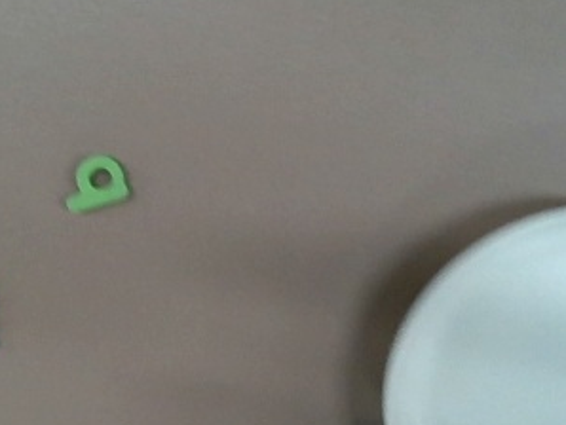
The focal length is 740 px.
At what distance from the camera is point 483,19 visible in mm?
376

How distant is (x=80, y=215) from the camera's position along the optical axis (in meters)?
0.378

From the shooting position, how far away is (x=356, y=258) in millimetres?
394

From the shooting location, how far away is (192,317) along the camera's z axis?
0.394 metres

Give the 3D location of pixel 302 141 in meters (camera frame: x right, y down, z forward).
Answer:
(0.009, -0.035, 0.380)

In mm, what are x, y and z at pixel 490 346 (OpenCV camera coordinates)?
(111, 73, 404)

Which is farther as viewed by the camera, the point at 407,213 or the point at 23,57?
the point at 407,213

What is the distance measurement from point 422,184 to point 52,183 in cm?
19.0

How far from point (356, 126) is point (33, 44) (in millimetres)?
164

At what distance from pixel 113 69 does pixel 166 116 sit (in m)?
0.035

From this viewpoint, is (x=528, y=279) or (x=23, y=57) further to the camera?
(x=528, y=279)

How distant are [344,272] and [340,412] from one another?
0.270 ft

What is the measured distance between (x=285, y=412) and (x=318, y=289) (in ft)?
0.245

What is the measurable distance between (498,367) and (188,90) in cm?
22.2

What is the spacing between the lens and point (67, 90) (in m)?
0.366

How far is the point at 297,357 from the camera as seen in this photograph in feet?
1.321

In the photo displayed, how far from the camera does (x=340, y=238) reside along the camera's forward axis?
1.283ft

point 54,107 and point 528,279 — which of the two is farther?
point 528,279

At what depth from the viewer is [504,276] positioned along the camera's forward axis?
395mm

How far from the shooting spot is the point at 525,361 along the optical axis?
408 mm

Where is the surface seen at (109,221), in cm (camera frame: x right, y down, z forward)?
(-9.1, 0.5, 38.0)
